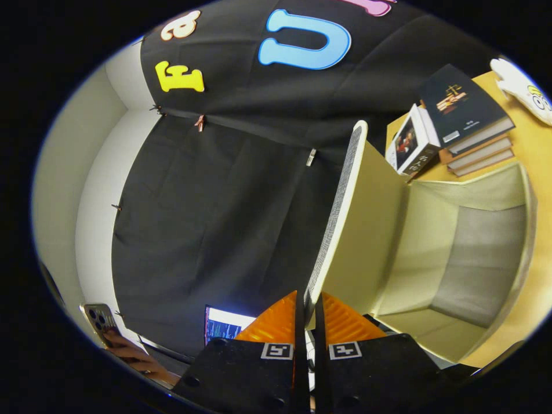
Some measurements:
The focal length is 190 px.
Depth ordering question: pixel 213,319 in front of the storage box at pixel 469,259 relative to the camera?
nope
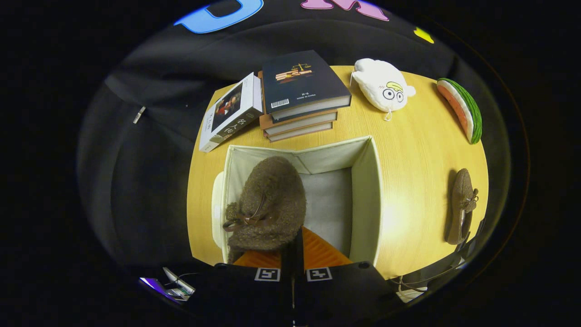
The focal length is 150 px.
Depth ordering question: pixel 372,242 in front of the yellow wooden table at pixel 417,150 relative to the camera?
yep
